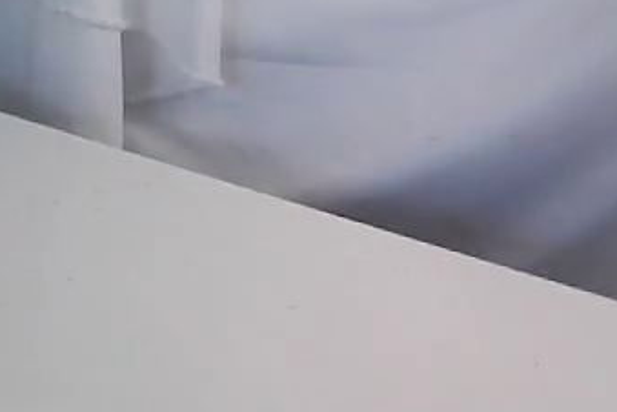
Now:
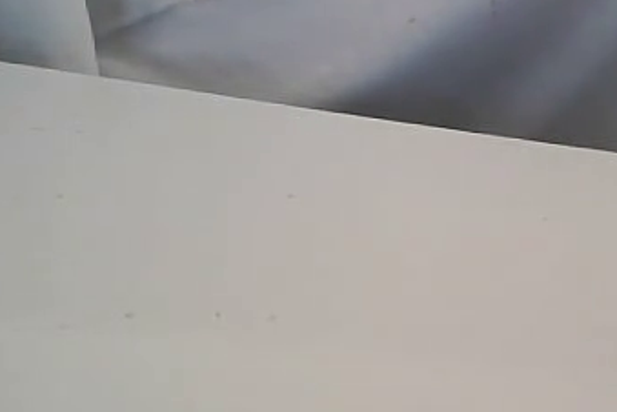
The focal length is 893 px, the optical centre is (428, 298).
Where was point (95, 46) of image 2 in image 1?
[124, 118]
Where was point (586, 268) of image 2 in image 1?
out of view
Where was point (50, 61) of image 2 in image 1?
[77, 127]
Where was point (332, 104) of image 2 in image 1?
[342, 208]
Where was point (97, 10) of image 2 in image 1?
[131, 81]
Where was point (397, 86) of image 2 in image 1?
[409, 196]
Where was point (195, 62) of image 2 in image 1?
[218, 144]
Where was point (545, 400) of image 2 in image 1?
out of view
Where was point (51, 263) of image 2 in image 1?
[42, 349]
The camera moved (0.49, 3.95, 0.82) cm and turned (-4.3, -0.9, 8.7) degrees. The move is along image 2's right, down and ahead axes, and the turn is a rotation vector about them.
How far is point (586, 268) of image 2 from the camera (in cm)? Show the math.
Match in image 1: out of view, so can't triangulate
Depth ≈ 53.2 cm
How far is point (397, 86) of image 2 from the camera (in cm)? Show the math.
Match in image 1: (409, 196)
Lens distortion: small
Corrected for the turn = (409, 196) rotated by (4.3, 0.9, -8.7) degrees = (402, 131)
Shift in y = 131 − 86 = 45 px
Pixels from centre = 131 − 298 = -167 px
Depth = (focal length × move down − pixels from centre × move ahead) ÷ shift = (893 × 3.95 − (-167) × 0.82) ÷ 45 = (3527.35 − (-136.94)) ÷ 45 = 3664.29 ÷ 45 = 81.4 cm
